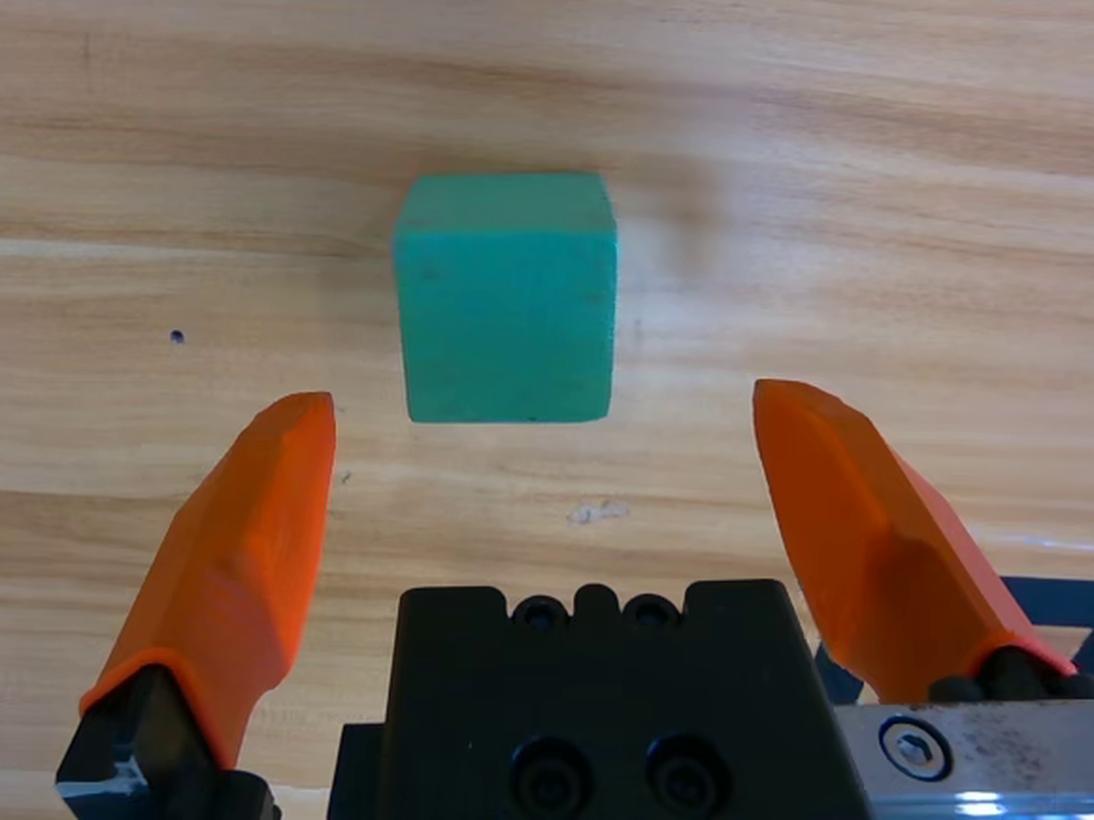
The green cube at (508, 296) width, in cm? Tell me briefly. The green cube at (508, 296) has a width of 4.0 centimetres.
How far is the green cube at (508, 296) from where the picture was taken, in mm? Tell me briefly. The green cube at (508, 296) appears at a camera distance of 136 millimetres.
